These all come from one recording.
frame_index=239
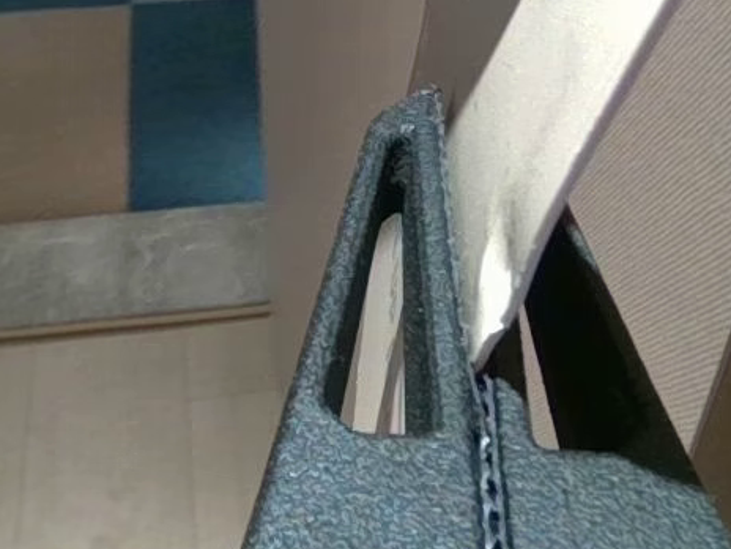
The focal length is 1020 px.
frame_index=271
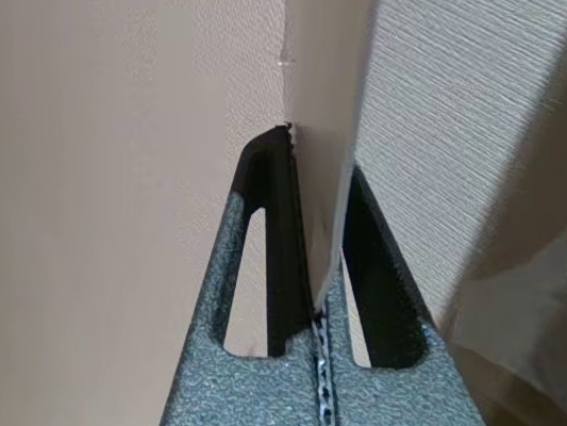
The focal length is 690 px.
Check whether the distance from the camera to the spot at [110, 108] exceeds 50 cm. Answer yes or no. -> No
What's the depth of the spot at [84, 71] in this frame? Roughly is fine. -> 30 cm
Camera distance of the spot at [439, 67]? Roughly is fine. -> 17 cm
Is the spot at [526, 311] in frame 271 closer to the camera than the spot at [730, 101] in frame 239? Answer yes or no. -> Yes
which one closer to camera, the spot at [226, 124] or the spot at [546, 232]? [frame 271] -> The spot at [546, 232]
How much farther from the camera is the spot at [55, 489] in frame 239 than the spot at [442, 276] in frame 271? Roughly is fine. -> 102 cm
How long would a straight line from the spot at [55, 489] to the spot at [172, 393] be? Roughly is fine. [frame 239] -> 19 cm
